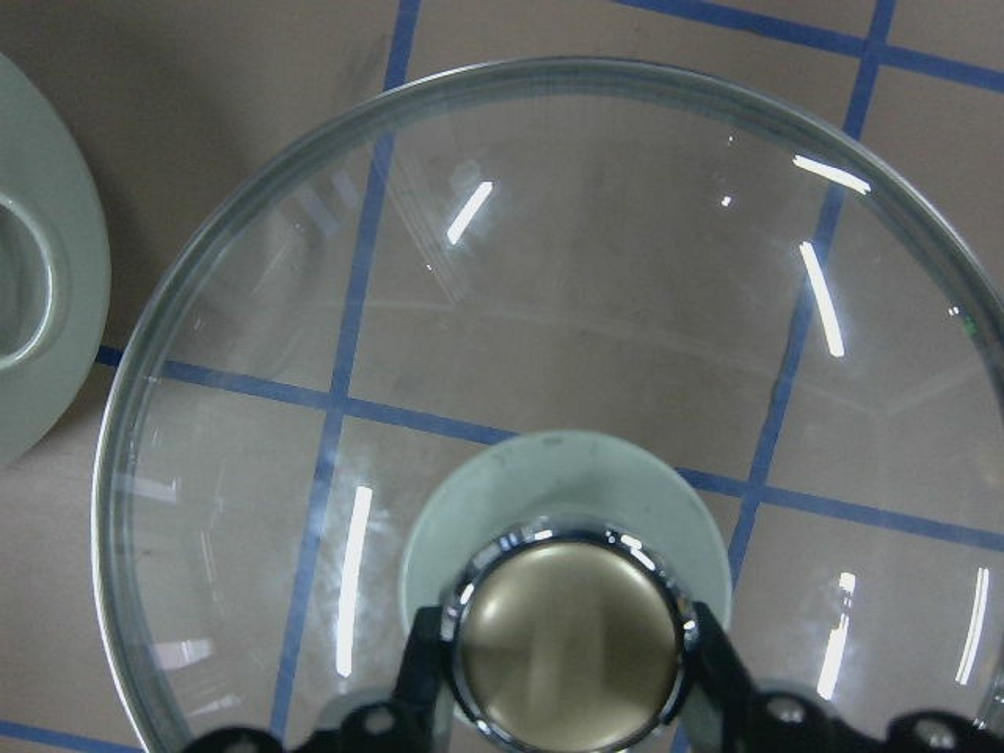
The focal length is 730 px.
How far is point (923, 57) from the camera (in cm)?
37.1
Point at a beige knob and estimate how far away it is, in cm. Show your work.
Location: (567, 636)
Edges: (460, 647), (676, 647)
Apparent size = 676 - 460 = 216 px
Actual size ≈ 4.1 cm
Depth = focal length · actual size / apparent size = 730 · 4.1 / 216 = 13.9 cm
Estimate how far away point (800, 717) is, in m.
0.107
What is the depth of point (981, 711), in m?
0.204
